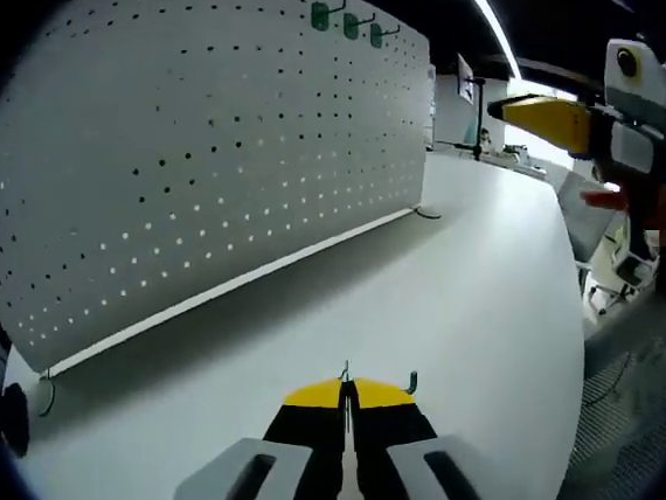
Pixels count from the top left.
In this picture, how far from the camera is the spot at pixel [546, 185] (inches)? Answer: Around 45.2 in.
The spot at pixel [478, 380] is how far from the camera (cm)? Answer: Its depth is about 15.6 cm.
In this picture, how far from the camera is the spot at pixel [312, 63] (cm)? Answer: It's about 22.5 cm away.
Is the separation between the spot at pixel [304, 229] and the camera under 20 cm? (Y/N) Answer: N
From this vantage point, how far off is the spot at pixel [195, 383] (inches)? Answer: Its depth is about 6.2 in.
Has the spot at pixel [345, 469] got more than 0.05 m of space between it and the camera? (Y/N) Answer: Y
